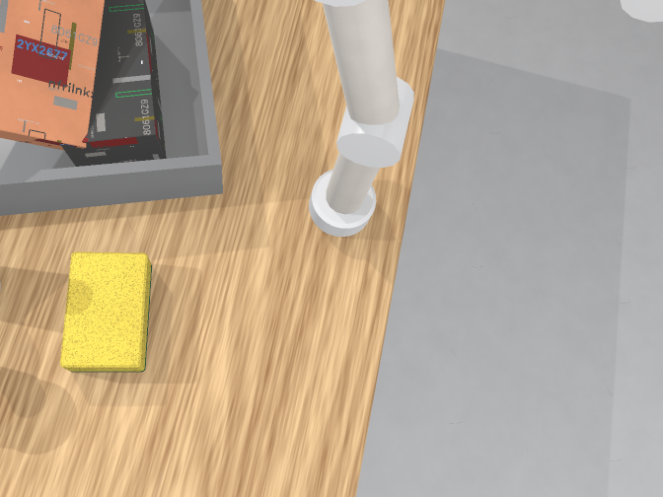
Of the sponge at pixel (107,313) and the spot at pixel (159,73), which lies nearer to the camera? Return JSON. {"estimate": "sponge at pixel (107,313)"}
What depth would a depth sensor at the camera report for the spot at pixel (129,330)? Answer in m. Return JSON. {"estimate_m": 0.61}
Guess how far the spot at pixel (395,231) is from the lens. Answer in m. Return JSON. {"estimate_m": 0.72}
